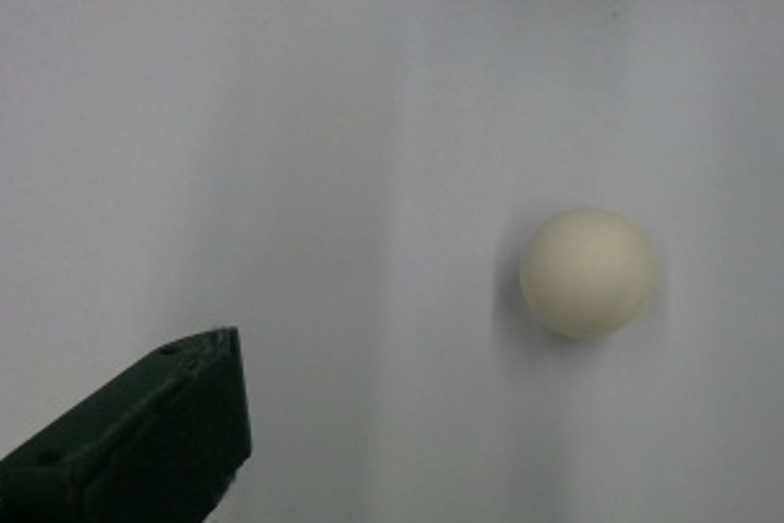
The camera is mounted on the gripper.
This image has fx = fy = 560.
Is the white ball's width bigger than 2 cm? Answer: yes
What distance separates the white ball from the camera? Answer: It's 15.5 cm away.
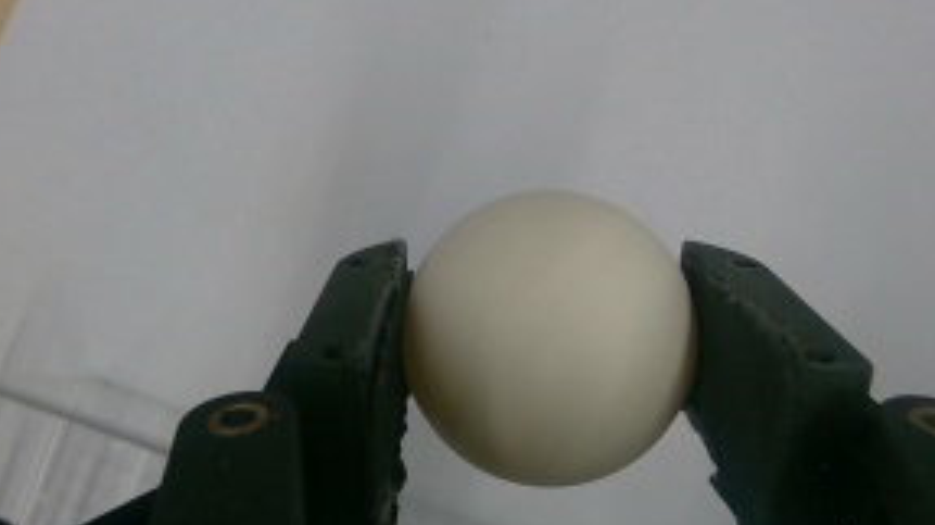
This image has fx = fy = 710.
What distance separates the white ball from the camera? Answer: It's 7.3 cm away.
